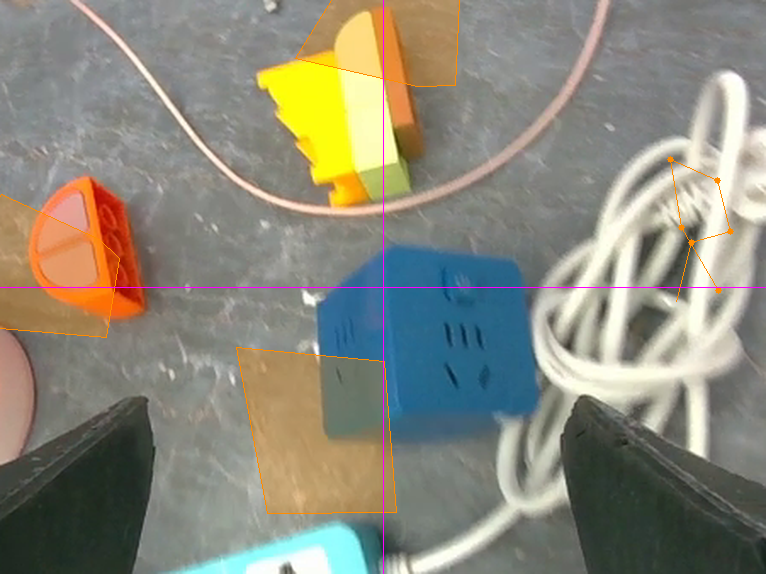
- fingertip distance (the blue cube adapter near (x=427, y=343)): 4.0 in
